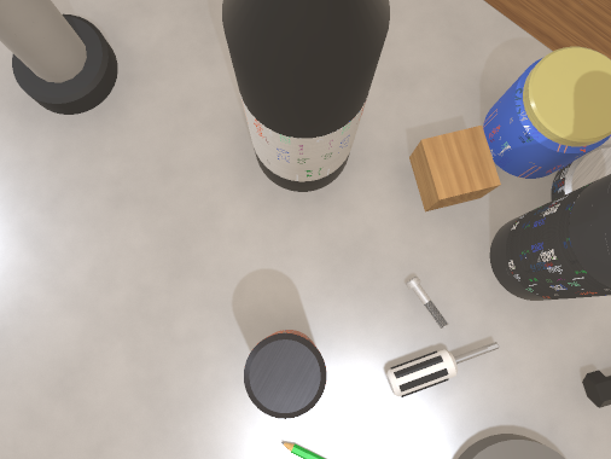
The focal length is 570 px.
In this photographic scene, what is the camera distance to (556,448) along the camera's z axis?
48.4 centimetres

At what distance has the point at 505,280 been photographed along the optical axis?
1.604ft

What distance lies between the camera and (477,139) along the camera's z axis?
47.0 cm

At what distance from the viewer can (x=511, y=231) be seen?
0.467 metres

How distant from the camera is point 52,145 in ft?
1.702

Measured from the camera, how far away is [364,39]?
27.5cm

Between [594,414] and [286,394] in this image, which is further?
[594,414]

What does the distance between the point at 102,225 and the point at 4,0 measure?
202mm

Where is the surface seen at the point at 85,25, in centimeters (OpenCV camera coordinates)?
(-19.8, -18.3, 50.1)

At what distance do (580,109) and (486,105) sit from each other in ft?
0.389

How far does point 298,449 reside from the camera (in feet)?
1.553

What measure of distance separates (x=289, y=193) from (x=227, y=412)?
19.7 centimetres

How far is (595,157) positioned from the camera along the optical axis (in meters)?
0.488

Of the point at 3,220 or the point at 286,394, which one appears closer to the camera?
the point at 286,394

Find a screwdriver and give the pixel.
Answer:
(429,370)

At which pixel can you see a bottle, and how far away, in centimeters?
(304, 48), 26.6 centimeters

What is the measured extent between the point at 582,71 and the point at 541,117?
4.9 centimetres

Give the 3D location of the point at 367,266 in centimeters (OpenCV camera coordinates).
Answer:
(5.5, 3.3, 50.5)
